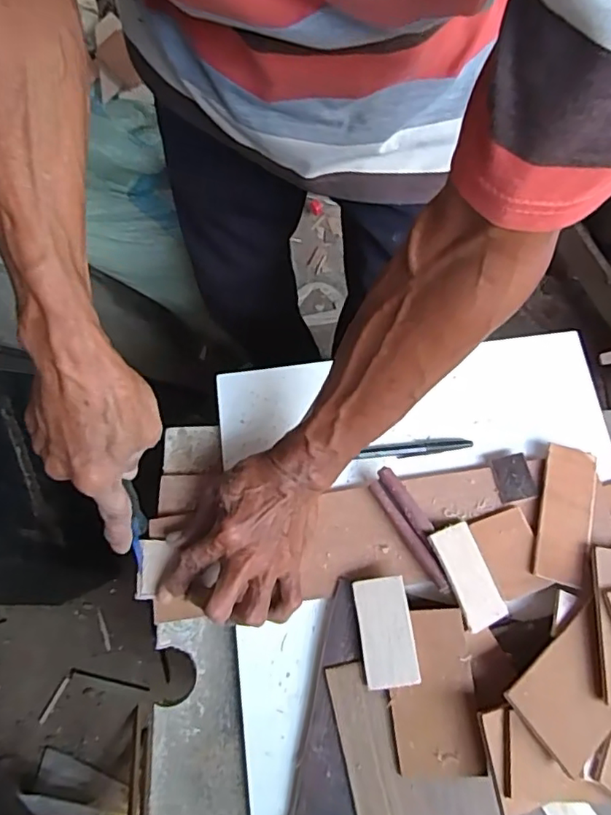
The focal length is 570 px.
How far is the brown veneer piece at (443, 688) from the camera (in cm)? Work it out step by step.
Edges: (418, 610), (441, 777)
Actual size ≈ 12.4 cm
Apparent size = √((441 − 418)² + (777 − 610)²) = 169 px
Distance from the camera = focal length × actual size ÷ apparent size = 570 × 12.4 ÷ 169 = 41.8 cm
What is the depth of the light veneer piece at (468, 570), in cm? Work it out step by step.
Edges: (445, 527), (490, 626)
Actual size ≈ 8.6 cm
Apparent size = √((490 − 445)² + (626 − 527)²) = 109 px
Distance from the camera = focal length × actual size ÷ apparent size = 570 × 8.6 ÷ 109 = 45.0 cm
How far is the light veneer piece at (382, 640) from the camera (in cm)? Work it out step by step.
Edges: (377, 578), (394, 688)
Actual size ≈ 8.5 cm
Apparent size = √((394 − 377)² + (688 − 578)²) = 111 px
Distance from the camera = focal length × actual size ÷ apparent size = 570 × 8.5 ÷ 111 = 43.6 cm
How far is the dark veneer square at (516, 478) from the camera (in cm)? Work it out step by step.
Edges: (506, 455), (519, 500)
Actual size ≈ 4.0 cm
Apparent size = √((519 − 506)² + (500 − 455)²) = 47 px
Distance from the camera = focal length × actual size ÷ apparent size = 570 × 4.0 ÷ 47 = 48.5 cm
